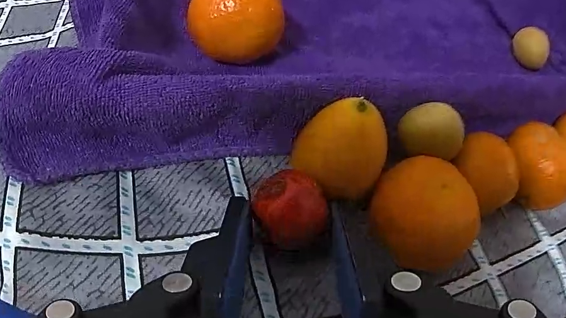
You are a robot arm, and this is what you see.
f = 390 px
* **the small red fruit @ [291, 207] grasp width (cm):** 2
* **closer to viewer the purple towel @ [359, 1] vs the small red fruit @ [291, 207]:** small red fruit
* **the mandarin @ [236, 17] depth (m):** 0.16
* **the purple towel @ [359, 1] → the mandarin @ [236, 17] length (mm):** 106
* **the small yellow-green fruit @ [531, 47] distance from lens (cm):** 21
